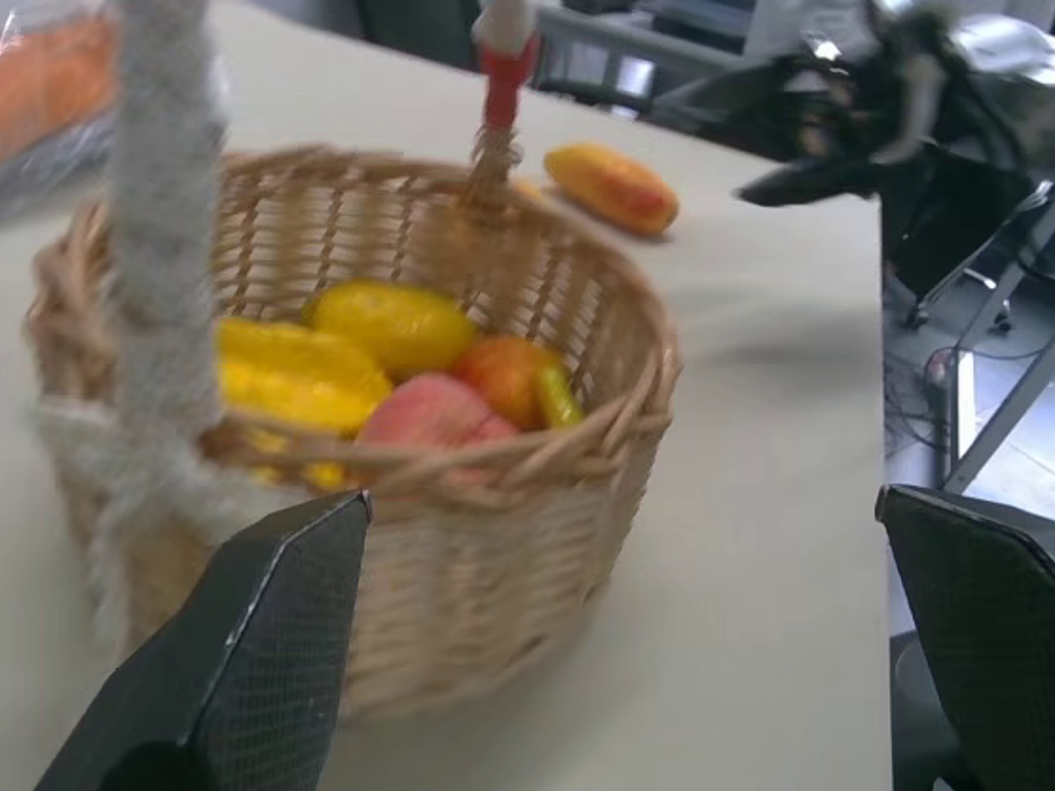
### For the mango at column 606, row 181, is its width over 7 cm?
No

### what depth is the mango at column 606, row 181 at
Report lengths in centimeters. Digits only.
55.3

